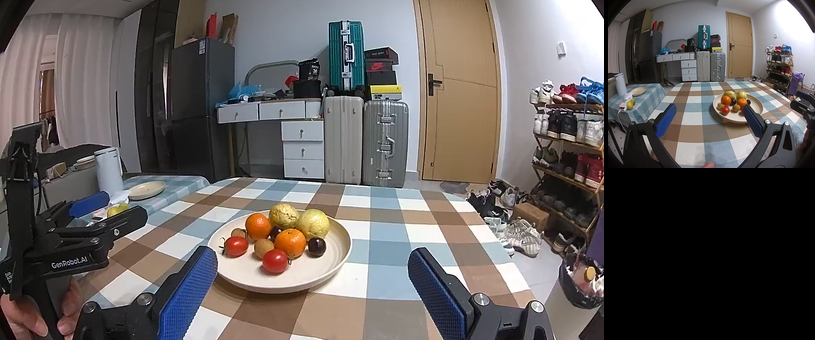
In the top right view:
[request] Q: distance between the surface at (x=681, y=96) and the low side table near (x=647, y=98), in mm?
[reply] Roughly 399 mm.
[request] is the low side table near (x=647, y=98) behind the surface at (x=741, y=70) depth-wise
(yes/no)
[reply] no
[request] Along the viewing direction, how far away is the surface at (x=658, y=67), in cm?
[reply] The surface at (x=658, y=67) sits about 175.9 cm away.
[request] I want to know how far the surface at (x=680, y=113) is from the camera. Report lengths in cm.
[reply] 26.1 cm or so.
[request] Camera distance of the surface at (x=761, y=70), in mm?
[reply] 2041 mm from the camera.
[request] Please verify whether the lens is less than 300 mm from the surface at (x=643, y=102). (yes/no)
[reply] no
